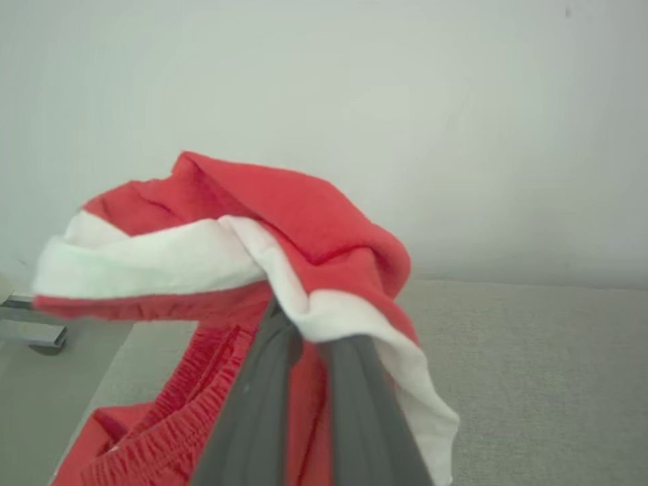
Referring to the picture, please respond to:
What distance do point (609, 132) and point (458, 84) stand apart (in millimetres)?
207

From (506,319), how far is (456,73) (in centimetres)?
28.2

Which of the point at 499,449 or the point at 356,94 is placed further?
the point at 356,94

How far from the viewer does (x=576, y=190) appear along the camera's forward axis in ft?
1.53

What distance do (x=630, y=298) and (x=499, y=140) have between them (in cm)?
24.8

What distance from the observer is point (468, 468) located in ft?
0.80

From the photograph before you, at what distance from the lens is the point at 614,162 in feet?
1.44

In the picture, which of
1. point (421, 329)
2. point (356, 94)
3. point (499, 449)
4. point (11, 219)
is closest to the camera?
point (499, 449)

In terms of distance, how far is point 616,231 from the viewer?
0.50 meters

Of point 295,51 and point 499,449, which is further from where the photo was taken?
point 295,51

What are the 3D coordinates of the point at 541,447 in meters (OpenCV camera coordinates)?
(0.174, 0.164, 0.255)

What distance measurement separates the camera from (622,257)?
53.3 cm

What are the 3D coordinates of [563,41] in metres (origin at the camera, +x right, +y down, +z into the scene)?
(0.259, -0.218, 0.361)

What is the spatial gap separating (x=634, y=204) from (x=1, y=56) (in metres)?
0.86

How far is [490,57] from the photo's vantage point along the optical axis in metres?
0.37

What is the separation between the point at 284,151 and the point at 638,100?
431 mm

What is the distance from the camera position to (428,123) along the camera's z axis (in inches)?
16.45

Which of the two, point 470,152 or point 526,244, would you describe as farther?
point 526,244

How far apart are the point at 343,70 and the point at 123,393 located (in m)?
0.41

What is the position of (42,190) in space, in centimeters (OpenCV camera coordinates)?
(-44.2, -8.3, 48.2)

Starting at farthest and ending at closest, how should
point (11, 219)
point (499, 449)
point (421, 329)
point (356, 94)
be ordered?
point (11, 219) > point (356, 94) > point (421, 329) > point (499, 449)

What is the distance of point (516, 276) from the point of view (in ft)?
1.83

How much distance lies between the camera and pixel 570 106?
40.0cm
